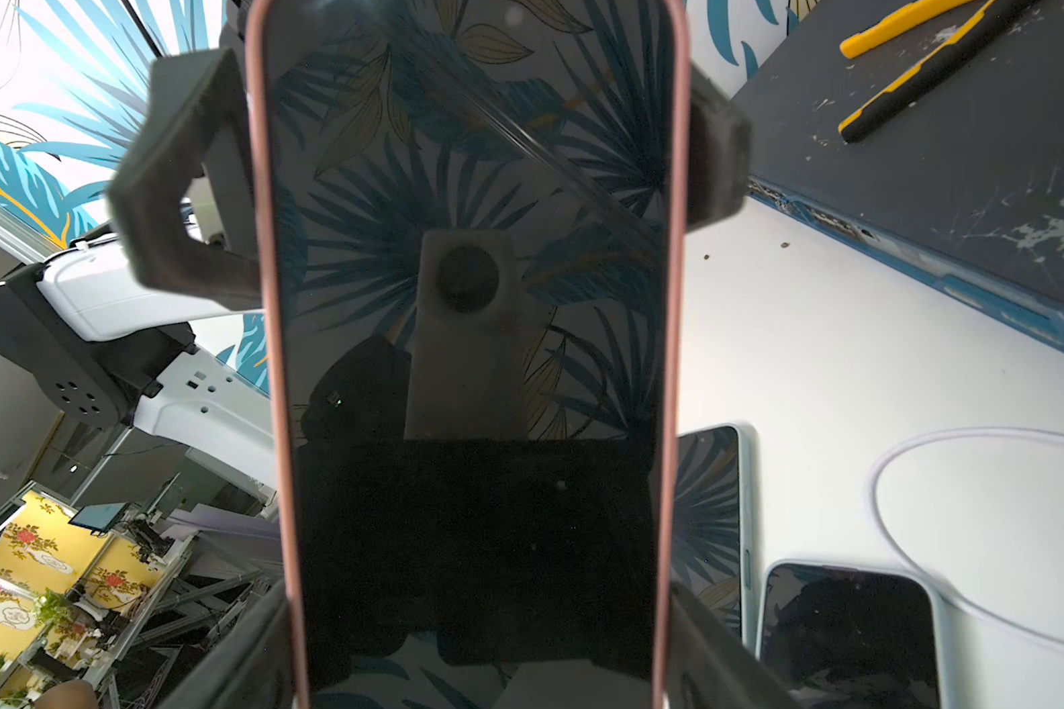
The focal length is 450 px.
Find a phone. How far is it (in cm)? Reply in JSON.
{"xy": [469, 90], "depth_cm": 7.3}
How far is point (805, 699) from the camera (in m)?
0.214
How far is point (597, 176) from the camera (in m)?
0.075
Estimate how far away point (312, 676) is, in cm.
8.7
